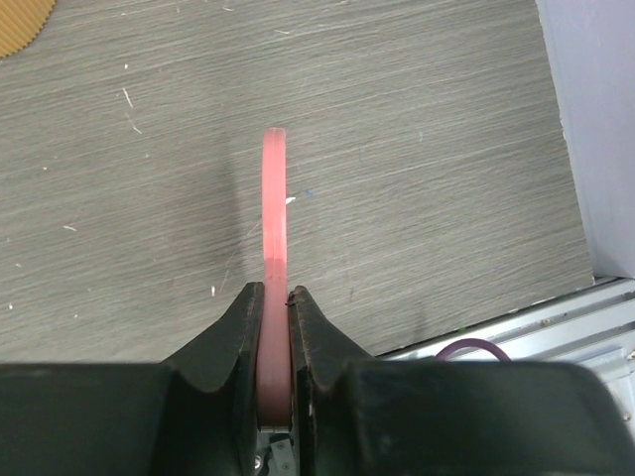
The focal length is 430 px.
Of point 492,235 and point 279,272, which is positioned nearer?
point 279,272

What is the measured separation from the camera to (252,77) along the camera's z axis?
35.5 cm

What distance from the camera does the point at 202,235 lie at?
34.9 centimetres

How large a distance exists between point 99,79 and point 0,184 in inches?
4.44

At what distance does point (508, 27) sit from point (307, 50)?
0.627 feet

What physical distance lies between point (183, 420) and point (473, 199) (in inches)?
15.61

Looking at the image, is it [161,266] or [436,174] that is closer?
[161,266]

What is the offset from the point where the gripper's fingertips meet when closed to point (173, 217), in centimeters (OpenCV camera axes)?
(-10.3, -3.7, 19.5)

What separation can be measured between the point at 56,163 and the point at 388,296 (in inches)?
11.71

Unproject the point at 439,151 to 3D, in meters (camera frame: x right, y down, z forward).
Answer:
(0.108, -0.078, 0.395)

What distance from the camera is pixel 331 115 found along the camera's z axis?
0.371 metres

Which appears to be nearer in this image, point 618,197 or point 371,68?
point 371,68

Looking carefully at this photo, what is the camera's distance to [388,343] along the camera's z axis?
389 millimetres

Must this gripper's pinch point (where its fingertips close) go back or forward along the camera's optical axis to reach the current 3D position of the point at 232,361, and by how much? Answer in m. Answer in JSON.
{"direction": "back", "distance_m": 0.069}

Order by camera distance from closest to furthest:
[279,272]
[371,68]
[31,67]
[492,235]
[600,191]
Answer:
1. [279,272]
2. [31,67]
3. [371,68]
4. [492,235]
5. [600,191]

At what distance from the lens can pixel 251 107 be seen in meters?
0.355

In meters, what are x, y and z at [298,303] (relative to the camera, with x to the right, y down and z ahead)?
(-0.006, 0.019, 0.121)

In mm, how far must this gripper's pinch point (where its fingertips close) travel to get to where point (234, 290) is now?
216

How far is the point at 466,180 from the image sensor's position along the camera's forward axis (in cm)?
40.2

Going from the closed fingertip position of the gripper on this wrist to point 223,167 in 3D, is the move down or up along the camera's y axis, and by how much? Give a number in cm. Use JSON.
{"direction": "up", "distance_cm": 7.9}

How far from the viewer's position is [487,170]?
0.406 m

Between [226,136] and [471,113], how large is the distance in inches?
8.74

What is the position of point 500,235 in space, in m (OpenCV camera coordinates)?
(0.168, -0.002, 0.411)

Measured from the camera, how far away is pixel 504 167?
41.0cm

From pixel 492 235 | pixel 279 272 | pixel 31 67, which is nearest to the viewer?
pixel 279 272

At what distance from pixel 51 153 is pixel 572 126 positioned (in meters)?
0.463

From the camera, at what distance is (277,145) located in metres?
0.176
